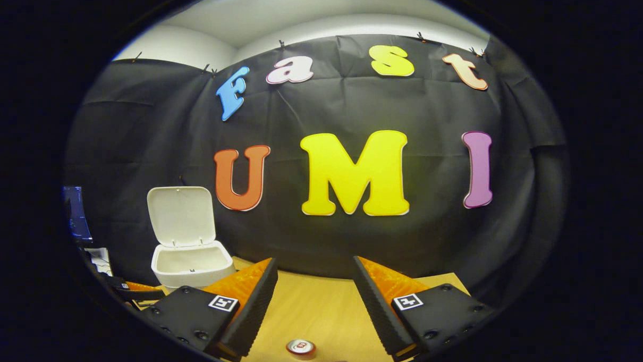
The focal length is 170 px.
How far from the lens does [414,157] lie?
0.492 m

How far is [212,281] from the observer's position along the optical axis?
25.3cm

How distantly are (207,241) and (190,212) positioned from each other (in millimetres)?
118

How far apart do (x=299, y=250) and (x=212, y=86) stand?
112.8 centimetres

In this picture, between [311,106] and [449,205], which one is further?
[311,106]

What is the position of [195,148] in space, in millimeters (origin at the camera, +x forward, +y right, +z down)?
(725, -687, -207)

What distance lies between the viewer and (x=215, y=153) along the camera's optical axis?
70.0 cm

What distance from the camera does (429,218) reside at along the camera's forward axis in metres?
0.478

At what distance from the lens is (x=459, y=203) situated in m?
0.447

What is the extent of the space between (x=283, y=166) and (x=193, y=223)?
0.383 meters

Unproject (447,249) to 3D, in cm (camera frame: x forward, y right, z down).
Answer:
(47.5, 49.6, 29.5)

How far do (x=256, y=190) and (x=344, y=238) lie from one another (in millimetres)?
390

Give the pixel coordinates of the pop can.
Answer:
(299, 347)

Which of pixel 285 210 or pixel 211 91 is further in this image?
pixel 211 91

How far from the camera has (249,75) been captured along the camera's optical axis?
0.672 metres

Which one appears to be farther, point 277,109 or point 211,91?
point 211,91

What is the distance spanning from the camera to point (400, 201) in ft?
1.638

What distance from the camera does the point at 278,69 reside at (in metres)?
0.636
